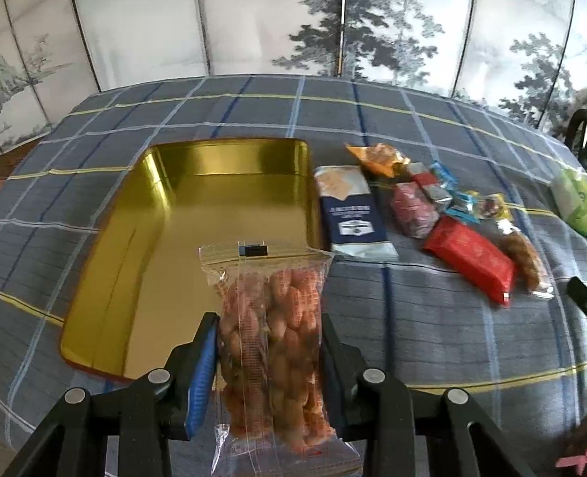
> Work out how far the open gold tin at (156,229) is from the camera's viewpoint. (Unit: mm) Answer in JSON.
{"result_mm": 266}
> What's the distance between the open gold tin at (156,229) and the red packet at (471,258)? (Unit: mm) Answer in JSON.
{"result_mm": 307}
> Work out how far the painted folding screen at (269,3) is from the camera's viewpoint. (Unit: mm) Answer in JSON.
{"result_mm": 734}
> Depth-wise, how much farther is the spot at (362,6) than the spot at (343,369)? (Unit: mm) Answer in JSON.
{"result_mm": 630}
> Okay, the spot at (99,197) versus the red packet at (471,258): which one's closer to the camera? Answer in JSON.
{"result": "red packet at (471,258)"}
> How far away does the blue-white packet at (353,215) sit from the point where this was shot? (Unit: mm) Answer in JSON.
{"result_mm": 261}
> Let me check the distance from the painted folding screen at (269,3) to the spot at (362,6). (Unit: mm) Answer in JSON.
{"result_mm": 306}
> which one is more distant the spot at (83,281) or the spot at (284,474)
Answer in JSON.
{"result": "spot at (83,281)"}
